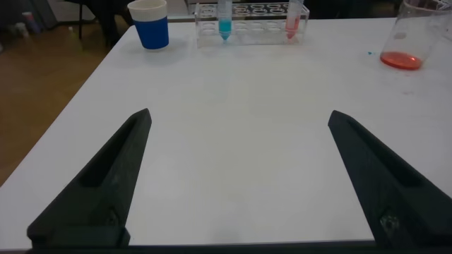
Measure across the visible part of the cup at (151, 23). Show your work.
Actual size: about 6.3 cm
Edge pixels: (135, 25), (167, 23)
Size in pixels = sqrt((167 - 135)^2 + (25 - 23)^2) = 32 px
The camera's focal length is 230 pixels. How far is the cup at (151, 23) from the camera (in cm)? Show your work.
Depth = focal length * actual size / size in pixels = 230 * 6.3 / 32 = 45.3 cm
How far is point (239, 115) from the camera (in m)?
0.34
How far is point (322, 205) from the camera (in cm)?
23.6
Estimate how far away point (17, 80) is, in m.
1.83
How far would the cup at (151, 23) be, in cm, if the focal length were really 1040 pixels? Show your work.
Depth = focal length * actual size / size in pixels = 1040 * 6.3 / 32 = 204.8 cm
